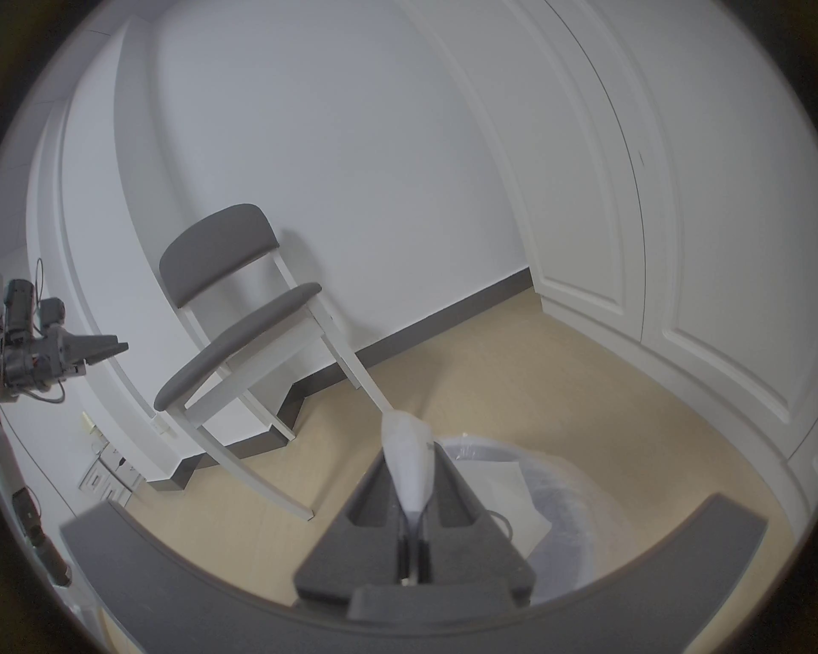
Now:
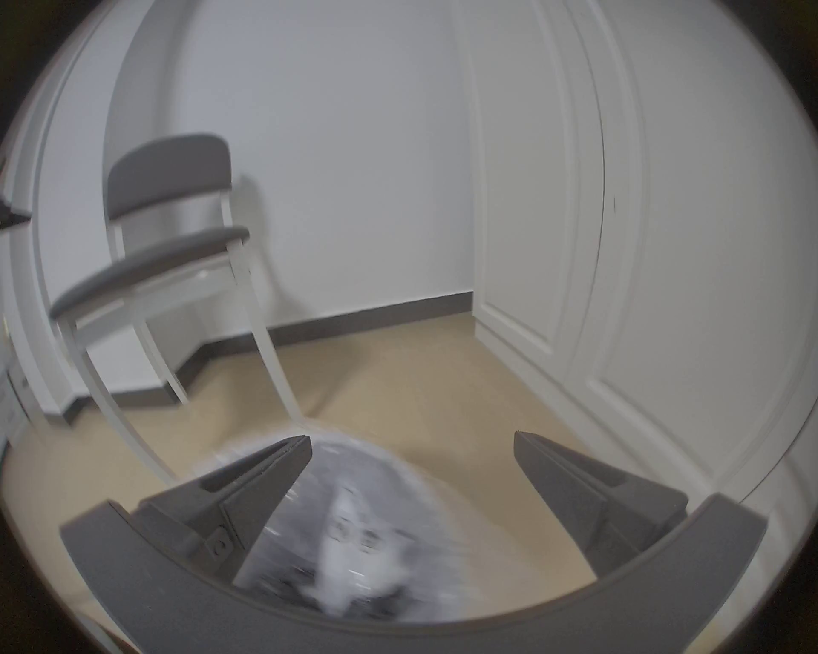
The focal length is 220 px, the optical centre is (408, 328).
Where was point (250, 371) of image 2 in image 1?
[343, 397]
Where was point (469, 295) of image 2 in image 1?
[526, 273]
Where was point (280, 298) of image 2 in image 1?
[351, 326]
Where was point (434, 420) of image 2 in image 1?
[526, 403]
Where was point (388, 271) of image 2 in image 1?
[443, 273]
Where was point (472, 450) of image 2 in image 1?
[568, 424]
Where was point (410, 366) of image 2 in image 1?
[490, 357]
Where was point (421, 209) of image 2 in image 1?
[454, 205]
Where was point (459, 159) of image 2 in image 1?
[472, 145]
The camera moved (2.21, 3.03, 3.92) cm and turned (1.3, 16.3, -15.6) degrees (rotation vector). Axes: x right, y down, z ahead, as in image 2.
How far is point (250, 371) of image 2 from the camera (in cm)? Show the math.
Same point in image 1: (343, 397)
Lens distortion: too large to triangulate
Depth ≈ 66.6 cm
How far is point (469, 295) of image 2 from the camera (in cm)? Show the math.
Same point in image 1: (526, 273)
Lens distortion: too large to triangulate
Depth ≈ 93.8 cm
